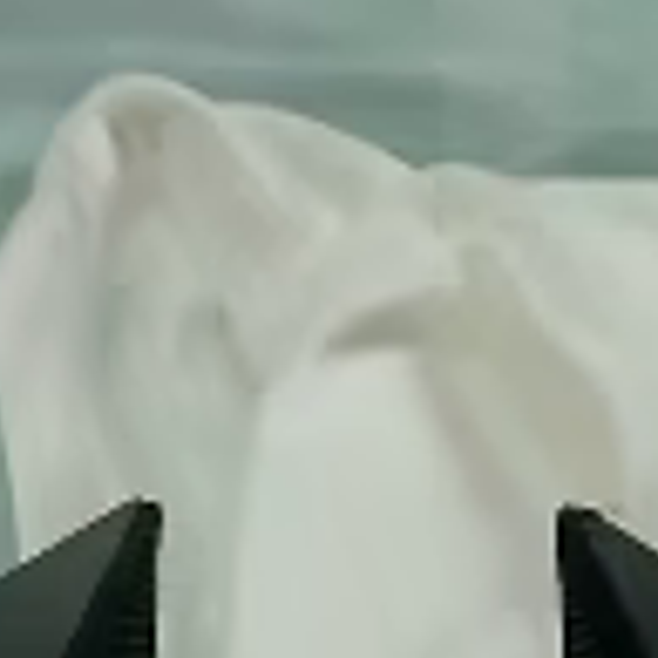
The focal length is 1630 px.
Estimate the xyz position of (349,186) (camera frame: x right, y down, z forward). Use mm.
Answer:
(4, -28, 324)

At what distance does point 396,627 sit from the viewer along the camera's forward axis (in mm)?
328

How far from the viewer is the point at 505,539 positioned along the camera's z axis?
346 mm

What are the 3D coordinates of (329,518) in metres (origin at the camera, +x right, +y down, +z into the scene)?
(0.000, 0.037, 0.319)

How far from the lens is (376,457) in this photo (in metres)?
0.326

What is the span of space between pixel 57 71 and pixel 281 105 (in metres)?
0.048

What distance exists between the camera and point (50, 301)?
28.4cm

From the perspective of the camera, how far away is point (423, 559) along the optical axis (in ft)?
1.092

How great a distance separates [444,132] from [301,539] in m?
0.090

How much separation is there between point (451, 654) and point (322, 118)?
0.113 meters

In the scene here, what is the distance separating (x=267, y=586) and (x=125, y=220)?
7.5 cm

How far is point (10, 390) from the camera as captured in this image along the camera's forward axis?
0.279 metres

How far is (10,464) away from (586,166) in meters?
0.153

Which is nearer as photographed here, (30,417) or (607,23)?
(30,417)

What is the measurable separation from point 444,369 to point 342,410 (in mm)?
28

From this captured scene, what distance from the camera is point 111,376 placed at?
0.291m

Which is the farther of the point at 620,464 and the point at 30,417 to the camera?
the point at 620,464

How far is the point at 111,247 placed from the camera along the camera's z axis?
0.292 meters

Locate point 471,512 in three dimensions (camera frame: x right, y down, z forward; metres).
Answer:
(0.030, 0.038, 0.341)

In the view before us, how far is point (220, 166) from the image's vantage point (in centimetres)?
30.6
